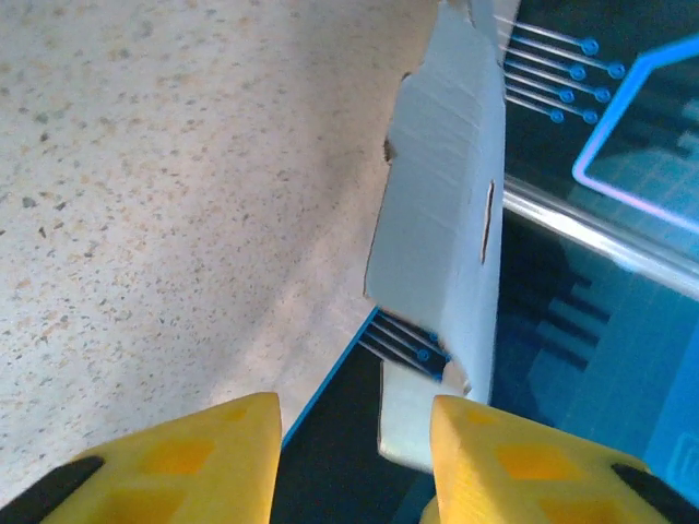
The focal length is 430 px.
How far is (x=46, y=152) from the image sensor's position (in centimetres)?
12.6

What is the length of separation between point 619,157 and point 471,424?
634 millimetres

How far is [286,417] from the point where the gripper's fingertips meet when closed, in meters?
0.452

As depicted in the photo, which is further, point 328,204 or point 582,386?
point 582,386

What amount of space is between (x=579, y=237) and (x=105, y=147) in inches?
28.61

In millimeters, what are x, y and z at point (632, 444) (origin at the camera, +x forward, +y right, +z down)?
(579, 390, 253)

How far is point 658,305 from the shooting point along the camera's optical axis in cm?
65.7

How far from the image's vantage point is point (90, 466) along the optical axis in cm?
6.2

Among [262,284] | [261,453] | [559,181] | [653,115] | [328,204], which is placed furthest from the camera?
[559,181]

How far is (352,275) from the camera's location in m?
0.449

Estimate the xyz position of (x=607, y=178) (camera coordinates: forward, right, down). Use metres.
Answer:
(0.616, 0.378, -0.121)

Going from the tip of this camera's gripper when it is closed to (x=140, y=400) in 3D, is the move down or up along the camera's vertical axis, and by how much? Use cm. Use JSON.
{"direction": "down", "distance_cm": 4.2}

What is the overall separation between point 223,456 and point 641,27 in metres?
0.566

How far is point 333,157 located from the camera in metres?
0.282

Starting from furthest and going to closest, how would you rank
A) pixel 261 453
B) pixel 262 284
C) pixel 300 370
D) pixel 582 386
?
pixel 582 386 > pixel 300 370 > pixel 262 284 > pixel 261 453

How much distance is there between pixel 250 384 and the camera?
359mm

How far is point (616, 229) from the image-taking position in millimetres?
679

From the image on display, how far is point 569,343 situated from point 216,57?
0.653 metres

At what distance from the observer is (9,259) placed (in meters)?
0.133

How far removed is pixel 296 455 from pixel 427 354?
0.246 m

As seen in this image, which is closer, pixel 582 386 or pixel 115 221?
pixel 115 221

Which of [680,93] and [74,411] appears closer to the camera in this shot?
[74,411]

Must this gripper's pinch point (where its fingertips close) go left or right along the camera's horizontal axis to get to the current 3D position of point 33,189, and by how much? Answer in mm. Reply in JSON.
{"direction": "left", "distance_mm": 98}

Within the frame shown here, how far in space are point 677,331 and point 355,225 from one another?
57.3 cm

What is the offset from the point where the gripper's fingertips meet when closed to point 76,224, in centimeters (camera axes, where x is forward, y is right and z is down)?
(5.4, -9.6, -4.7)

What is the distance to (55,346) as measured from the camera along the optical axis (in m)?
0.165

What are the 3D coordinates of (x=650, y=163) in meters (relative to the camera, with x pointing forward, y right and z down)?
(0.558, 0.399, -0.130)
